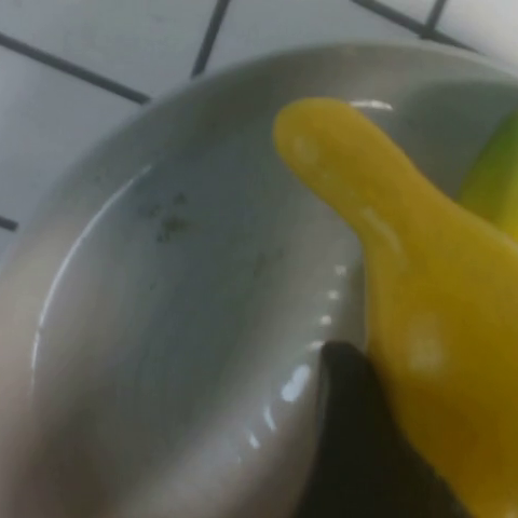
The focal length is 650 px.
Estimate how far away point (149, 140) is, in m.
0.153
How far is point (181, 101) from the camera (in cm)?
15.2
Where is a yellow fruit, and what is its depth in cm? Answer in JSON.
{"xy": [464, 315], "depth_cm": 10.2}
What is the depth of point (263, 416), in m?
0.182
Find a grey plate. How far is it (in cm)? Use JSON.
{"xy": [162, 307], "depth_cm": 16.9}
